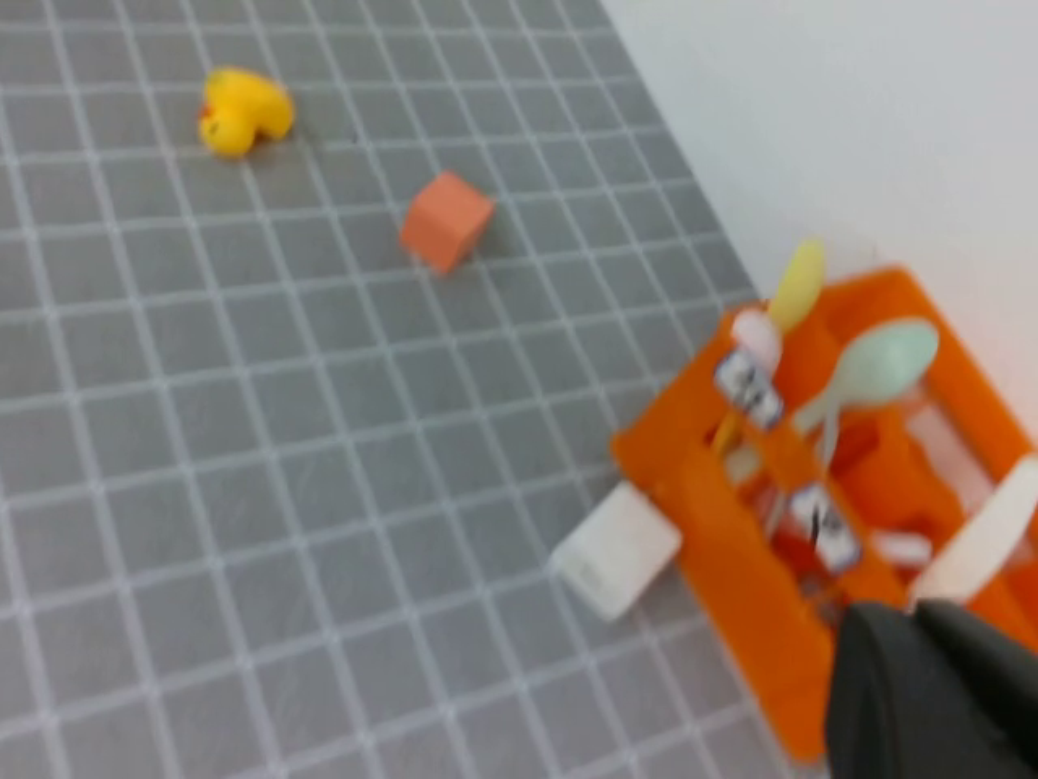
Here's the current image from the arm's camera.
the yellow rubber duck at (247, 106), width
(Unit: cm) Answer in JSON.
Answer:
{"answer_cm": 5.1}
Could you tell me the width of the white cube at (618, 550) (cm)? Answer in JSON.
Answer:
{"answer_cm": 6.1}
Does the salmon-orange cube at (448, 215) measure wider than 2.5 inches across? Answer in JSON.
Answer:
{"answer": false}
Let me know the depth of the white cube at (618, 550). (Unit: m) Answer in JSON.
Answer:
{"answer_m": 0.503}
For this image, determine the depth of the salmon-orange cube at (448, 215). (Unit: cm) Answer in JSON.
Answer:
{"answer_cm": 56.4}
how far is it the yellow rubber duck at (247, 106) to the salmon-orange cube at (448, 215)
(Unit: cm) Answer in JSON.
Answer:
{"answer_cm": 12.9}
